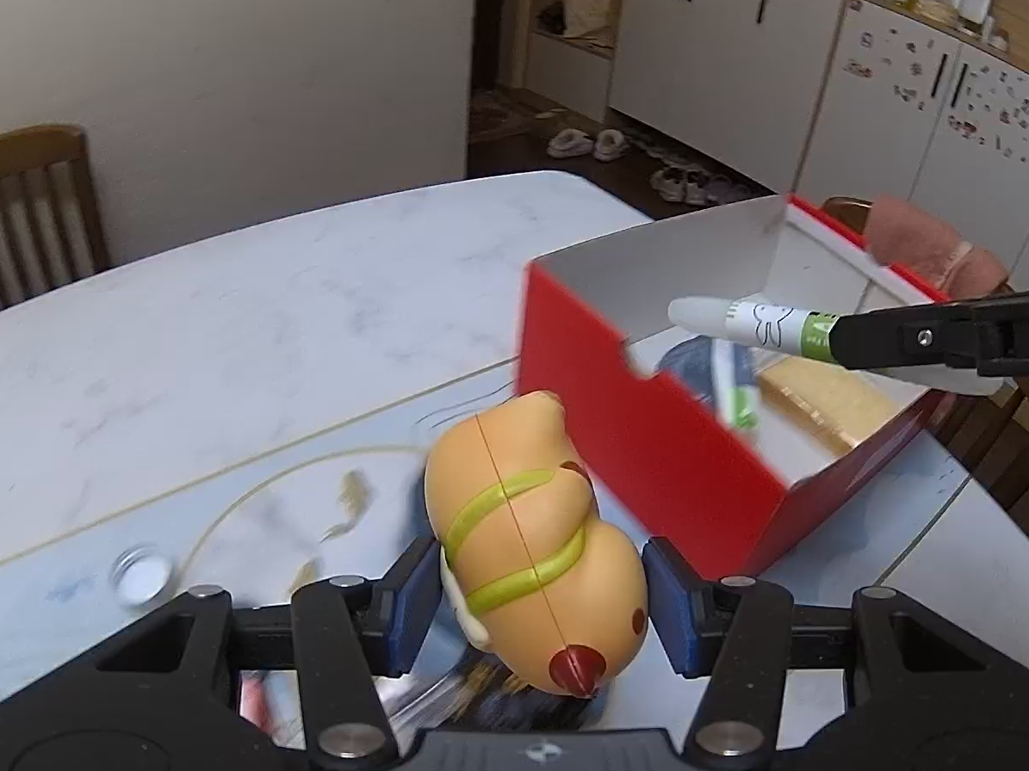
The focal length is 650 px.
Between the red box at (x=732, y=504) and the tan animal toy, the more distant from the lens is the red box.
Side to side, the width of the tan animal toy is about 4 centimetres.
